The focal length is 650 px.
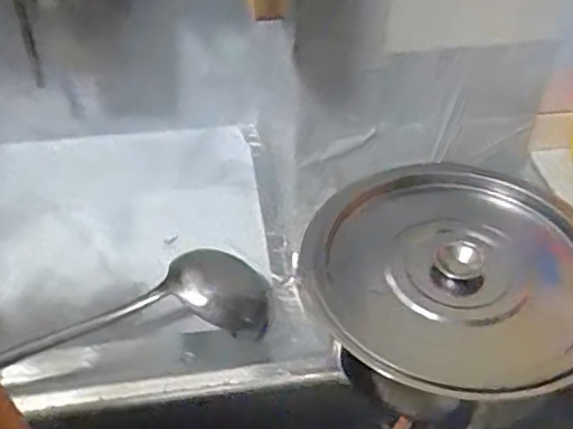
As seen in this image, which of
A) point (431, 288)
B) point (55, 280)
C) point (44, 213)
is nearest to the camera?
point (431, 288)

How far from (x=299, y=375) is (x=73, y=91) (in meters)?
0.361

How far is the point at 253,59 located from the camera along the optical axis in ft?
2.135

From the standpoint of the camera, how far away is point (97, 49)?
593 mm

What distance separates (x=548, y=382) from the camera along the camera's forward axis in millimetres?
351

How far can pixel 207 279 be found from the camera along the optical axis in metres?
0.518

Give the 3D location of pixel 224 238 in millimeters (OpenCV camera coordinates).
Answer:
(-58, 22, 609)

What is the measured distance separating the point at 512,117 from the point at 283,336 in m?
0.240

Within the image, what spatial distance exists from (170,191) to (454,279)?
339 millimetres

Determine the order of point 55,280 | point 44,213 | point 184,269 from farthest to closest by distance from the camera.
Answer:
1. point 44,213
2. point 55,280
3. point 184,269

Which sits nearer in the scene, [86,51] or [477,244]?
[477,244]

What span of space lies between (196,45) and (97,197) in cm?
18.5

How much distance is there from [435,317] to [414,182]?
0.404ft

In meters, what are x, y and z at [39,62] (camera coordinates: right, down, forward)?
(-0.235, -0.145, 0.628)

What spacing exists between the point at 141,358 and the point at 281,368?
112mm

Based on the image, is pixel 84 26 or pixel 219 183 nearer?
pixel 84 26

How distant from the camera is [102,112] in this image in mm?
688

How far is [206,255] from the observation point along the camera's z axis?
541mm

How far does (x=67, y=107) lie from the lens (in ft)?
2.183

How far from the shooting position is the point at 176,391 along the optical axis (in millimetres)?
482

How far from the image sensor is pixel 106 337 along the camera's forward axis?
20.87 inches

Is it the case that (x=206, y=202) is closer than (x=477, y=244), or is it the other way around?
(x=477, y=244)

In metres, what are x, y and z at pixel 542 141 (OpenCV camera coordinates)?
(0.193, -0.055, 0.486)
